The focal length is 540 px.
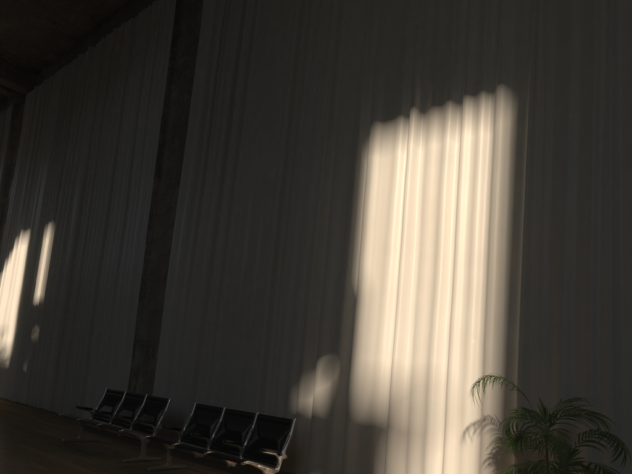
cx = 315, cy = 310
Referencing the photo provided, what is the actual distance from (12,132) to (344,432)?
51.6ft

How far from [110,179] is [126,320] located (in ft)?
10.5

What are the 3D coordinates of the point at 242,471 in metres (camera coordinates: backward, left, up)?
(-5.81, 0.78, -1.72)

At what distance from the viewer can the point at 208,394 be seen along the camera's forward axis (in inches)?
316

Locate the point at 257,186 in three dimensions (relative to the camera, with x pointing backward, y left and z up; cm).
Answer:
(-801, 87, 183)

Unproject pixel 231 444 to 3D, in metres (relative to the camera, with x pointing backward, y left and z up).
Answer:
(-5.95, 0.92, -1.47)

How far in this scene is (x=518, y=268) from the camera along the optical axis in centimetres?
521

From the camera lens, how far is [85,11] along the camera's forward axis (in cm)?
1282

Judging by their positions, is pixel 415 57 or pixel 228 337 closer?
pixel 415 57

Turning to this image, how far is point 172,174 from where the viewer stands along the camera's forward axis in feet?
32.8

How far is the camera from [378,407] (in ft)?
19.7

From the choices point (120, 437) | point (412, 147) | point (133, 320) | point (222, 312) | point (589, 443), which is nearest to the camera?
point (589, 443)

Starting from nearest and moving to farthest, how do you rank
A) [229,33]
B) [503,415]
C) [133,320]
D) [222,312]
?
[503,415] → [222,312] → [229,33] → [133,320]

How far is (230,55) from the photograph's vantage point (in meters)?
9.08

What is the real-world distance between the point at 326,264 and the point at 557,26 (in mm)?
3467

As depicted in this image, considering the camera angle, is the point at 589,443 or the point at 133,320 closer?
the point at 589,443

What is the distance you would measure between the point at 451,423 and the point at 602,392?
1.41 meters

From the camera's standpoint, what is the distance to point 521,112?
545 centimetres

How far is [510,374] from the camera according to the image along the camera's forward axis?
5127 millimetres

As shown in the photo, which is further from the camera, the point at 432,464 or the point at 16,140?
the point at 16,140

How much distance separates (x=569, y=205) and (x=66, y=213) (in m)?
11.1

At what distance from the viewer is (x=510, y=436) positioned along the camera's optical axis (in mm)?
4256

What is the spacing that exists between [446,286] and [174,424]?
501cm
